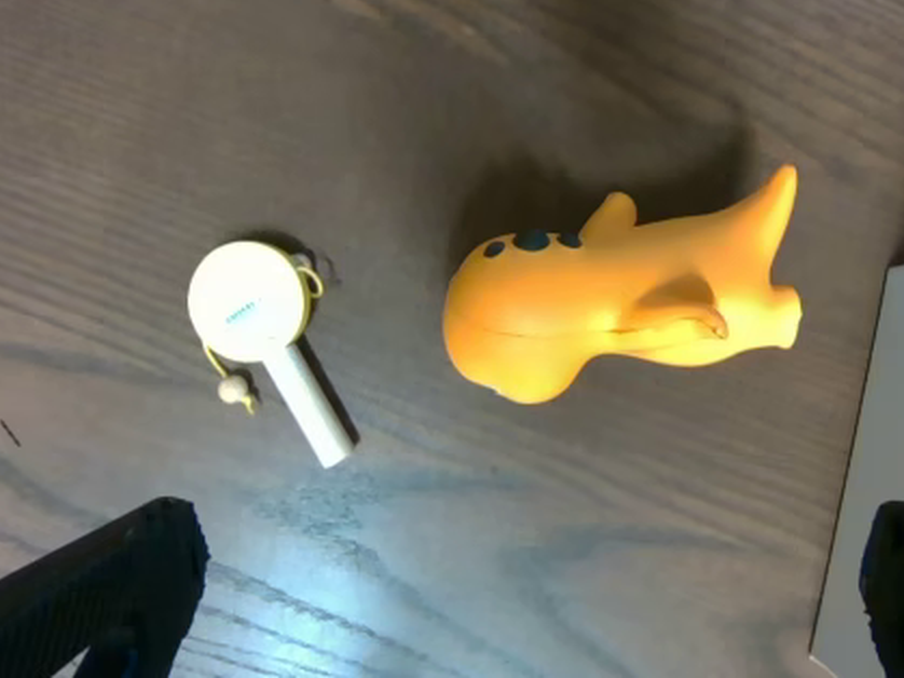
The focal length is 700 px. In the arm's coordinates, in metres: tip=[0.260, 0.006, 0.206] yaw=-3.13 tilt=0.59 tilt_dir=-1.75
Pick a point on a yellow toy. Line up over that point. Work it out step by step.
Yellow toy: pixel (654, 290)
Going straight down, the gripper lands at: (456, 423)
Gap right in the picture ≈ 0.069 m
Gap up in the picture ≈ 0.053 m
Picture right, in the arm's axes = (cos(yaw), sin(yaw)) = (cos(-3.13), sin(-3.13)) = (-1.000, -0.012)
Picture up, in the arm's axes = (-sin(yaw), cos(yaw)) = (0.012, -1.000)
Move = gap right × picture right + gap up × picture up = 0.069 × (-1.000, -0.012) + 0.053 × (0.012, -1.000) = (-0.068, -0.054) m
Target = tip + move = (0.260, 0.006) + (-0.068, -0.054) = (0.192, -0.048) m
Length of the move = √((-0.068)² + (-0.054)²) = 0.087 m
Already lined up (within 0.02 m)? 0.087 ≥ 0.02, so no
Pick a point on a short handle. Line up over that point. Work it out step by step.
Short handle: pixel (290, 368)
Going straight down, the gripper lands at: (456, 423)
Gap right in the picture ≈ -0.071 m
Gap up in the picture ≈ 0.023 m
Picture right, in the arm's axes = (cos(yaw), sin(yaw)) = (cos(-3.13), sin(-3.13)) = (-1.000, -0.012)
Picture up, in the arm's axes = (-sin(yaw), cos(yaw)) = (0.012, -1.000)
Move = gap right × picture right + gap up × picture up = -0.071 × (-1.000, -0.012) + 0.023 × (0.012, -1.000) = (0.071, -0.022) m
Target = tip + move = (0.260, 0.006) + (0.071, -0.022) = (0.331, -0.016) m
Length of the move = √(0.071² + (-0.022)²) = 0.074 m
Already lined up (within 0.02 m)? 0.074 ≥ 0.02, so no
